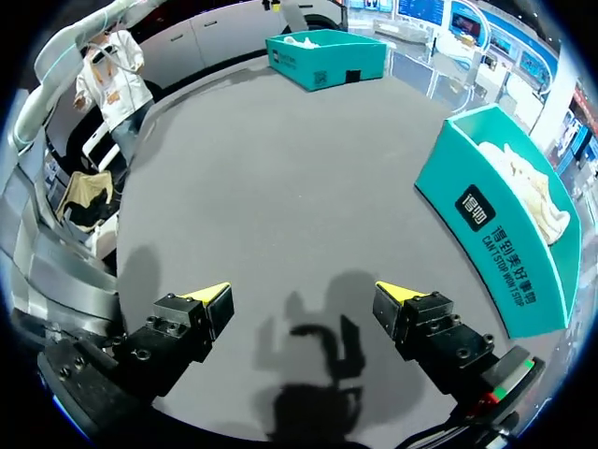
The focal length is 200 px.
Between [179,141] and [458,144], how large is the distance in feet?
2.029

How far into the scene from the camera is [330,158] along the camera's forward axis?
1.163 ft

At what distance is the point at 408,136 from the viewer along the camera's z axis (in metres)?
0.372

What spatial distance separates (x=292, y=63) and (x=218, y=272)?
1.959ft

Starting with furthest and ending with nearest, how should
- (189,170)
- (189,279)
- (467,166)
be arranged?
(189,170) → (189,279) → (467,166)

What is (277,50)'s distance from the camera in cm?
51.4

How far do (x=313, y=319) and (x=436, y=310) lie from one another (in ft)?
0.627

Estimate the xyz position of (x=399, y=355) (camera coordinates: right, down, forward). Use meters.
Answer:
(0.124, 0.182, 0.186)

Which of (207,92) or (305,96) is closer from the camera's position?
(305,96)

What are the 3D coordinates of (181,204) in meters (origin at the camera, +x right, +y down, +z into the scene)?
(-0.240, -0.021, 0.339)

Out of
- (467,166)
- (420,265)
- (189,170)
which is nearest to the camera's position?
(467,166)

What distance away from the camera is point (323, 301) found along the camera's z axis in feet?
0.779

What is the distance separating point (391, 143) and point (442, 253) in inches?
9.42

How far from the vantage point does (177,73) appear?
1569 mm

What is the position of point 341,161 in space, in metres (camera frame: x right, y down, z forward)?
(0.069, -0.098, 0.348)

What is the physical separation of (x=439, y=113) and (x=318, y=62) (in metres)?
0.375

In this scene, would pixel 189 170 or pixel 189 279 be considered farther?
pixel 189 170

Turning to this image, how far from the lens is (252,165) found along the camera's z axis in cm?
36.5

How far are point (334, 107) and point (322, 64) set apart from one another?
0.482ft

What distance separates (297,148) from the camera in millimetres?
376

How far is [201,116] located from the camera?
0.507 metres

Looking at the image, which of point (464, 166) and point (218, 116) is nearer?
point (464, 166)

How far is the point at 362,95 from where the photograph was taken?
0.468 metres
